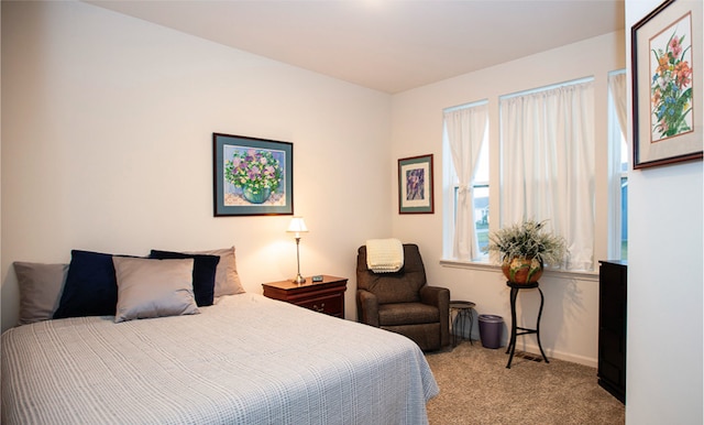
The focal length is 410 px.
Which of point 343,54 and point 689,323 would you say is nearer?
point 689,323

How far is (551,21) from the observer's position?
123 inches

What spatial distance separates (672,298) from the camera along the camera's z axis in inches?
55.8

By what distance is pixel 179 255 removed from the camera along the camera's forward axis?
9.80 feet

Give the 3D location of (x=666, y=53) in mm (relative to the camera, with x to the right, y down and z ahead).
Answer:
(1100, -557, 1445)

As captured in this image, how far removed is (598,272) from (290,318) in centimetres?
251

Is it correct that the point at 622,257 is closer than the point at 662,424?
No

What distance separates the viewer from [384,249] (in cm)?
427

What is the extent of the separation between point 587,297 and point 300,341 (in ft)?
8.81

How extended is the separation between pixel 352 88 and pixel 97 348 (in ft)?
11.7

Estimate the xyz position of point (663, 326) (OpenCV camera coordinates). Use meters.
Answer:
(1.11, 0.40, 1.46)

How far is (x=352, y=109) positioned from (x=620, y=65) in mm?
2515

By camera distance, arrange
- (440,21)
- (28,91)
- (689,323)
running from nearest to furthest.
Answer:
(689,323)
(28,91)
(440,21)

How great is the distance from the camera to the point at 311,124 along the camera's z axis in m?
4.22

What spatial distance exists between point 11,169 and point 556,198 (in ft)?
13.5

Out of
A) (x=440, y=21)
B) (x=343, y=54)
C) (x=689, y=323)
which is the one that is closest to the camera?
(x=689, y=323)

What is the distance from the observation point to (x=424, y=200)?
15.4ft

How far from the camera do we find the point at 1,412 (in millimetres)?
1544

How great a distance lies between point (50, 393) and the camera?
1.47 meters

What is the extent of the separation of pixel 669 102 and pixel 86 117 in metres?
3.25

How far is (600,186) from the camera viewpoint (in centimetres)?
343

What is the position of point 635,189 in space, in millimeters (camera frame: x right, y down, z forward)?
(1135, -90, 1653)

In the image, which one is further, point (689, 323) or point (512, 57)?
point (512, 57)
